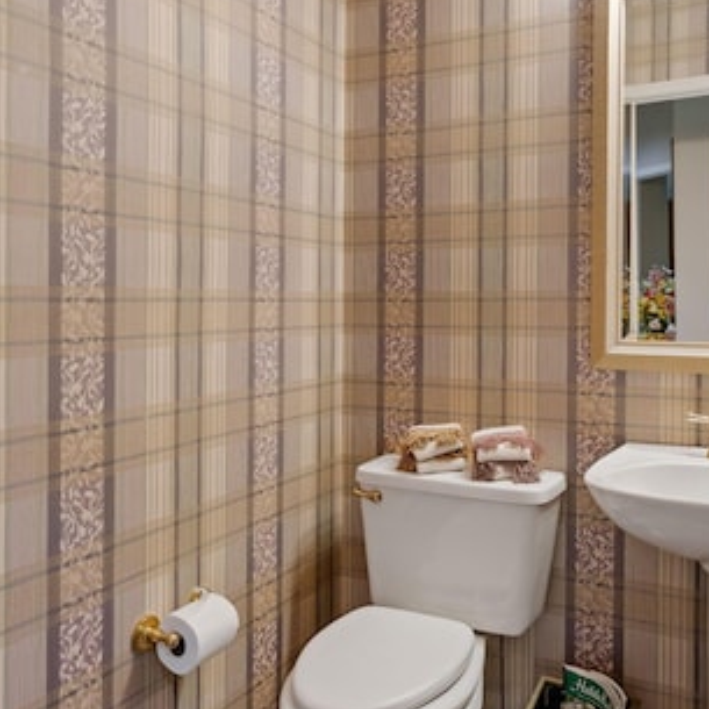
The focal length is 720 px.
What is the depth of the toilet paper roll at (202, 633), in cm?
137.0
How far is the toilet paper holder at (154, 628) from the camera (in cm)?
137.5
